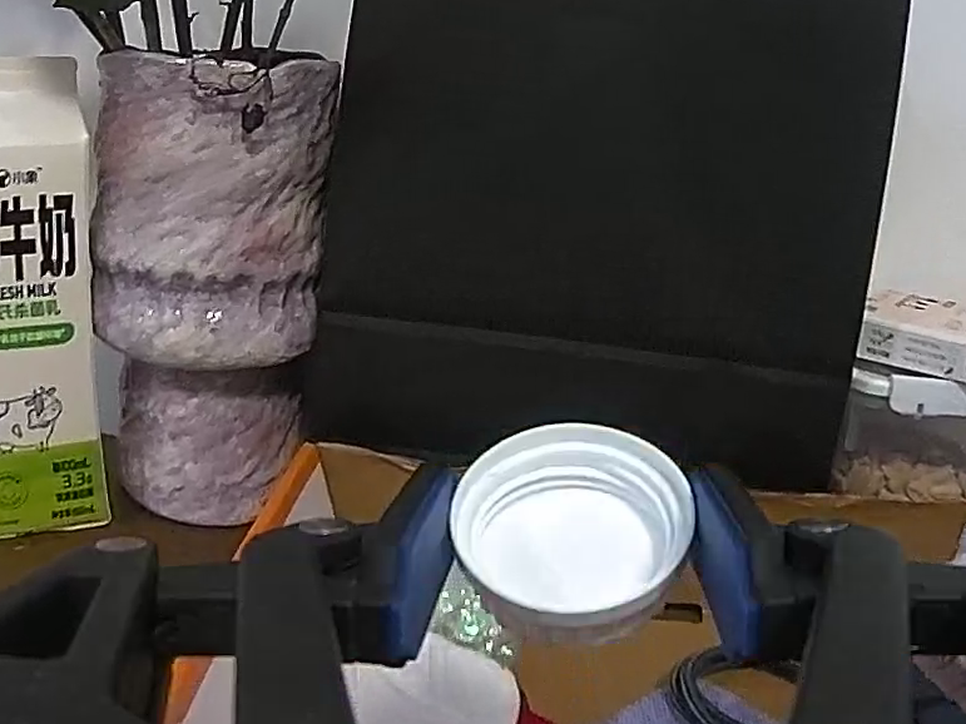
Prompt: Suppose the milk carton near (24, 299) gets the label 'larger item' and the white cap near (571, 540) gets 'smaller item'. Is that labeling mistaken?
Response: no

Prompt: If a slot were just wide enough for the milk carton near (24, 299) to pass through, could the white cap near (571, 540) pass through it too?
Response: yes

